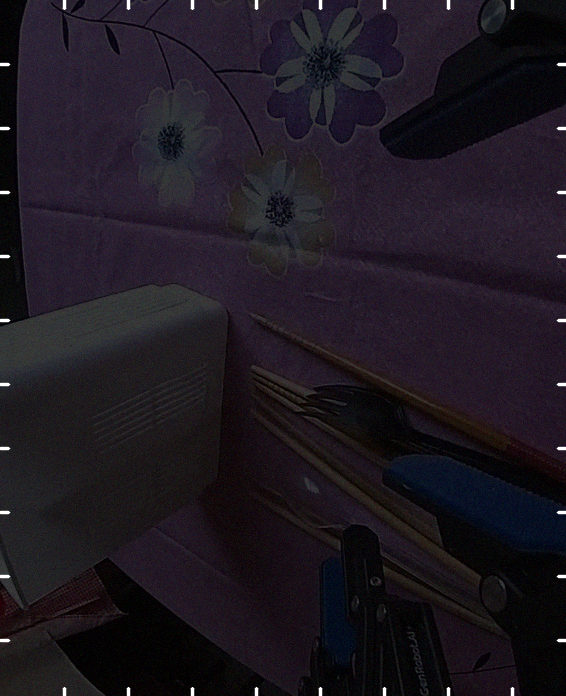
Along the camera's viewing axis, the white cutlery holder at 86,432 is 8.6 inches out.
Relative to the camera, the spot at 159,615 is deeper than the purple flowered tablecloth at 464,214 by 76.4 inches.
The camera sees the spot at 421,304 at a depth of 8.3 inches.
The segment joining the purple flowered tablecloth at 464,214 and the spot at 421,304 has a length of 1.7 inches.
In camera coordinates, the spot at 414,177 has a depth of 7.6 inches.
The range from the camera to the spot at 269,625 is 14.4 inches.
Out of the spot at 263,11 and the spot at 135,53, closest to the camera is the spot at 263,11.
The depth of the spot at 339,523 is 11.0 inches.
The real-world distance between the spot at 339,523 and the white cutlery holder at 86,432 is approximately 5.9 inches.
